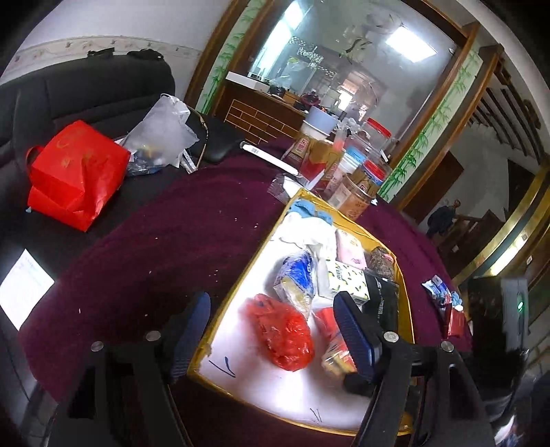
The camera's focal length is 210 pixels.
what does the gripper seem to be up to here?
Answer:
it seems to be picking up or placing an item in the tray.
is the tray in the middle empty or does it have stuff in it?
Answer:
it has a bunch of stuff in it, including bags and packets.
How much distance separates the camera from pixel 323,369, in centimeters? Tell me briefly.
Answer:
Approximately 17.2 centimeters.
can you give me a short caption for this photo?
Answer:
a robot gripper reaches into a white tray of assorted items on a dark cloth-covered surface beside a large mirror.
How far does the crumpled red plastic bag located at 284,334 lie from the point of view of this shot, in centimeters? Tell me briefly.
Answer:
The depth is 14.9 centimeters.
